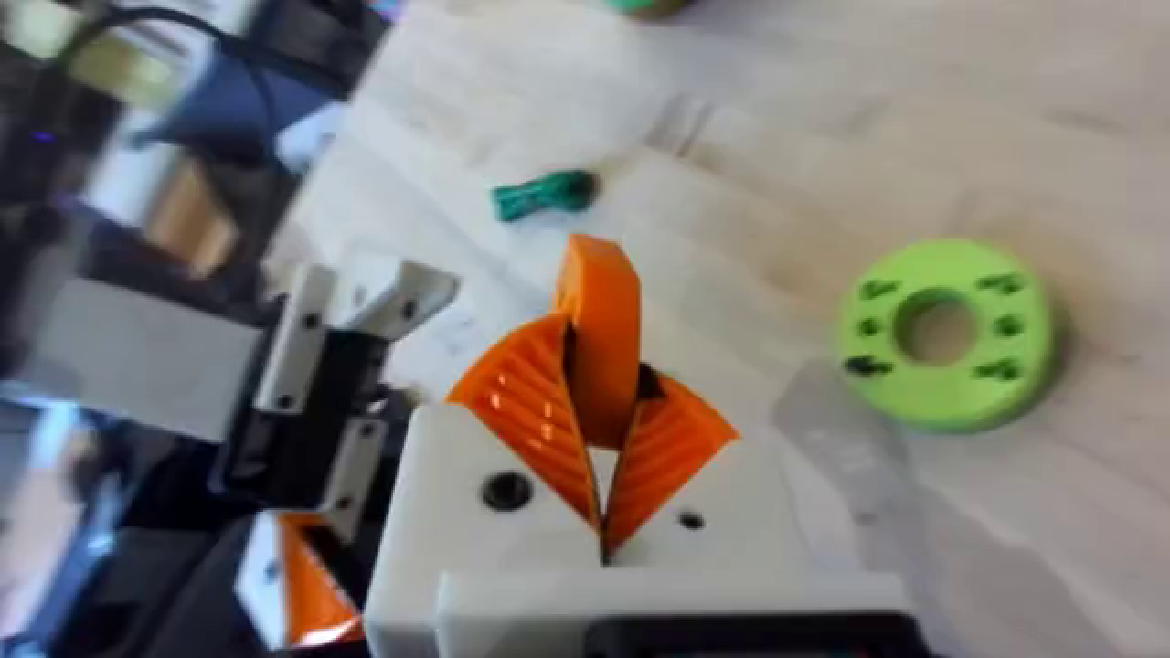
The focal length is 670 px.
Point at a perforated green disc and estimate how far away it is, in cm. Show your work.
Pixel: (964, 395)
Endpoints: (946, 240), (946, 430)
Size in pixels = 430 - 240 = 190 px
True size: about 8.7 cm
Depth = focal length * true size / size in pixels = 670 * 8.7 / 190 = 30.7 cm
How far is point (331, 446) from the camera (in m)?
0.331
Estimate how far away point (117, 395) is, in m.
0.297
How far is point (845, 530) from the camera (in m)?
0.313
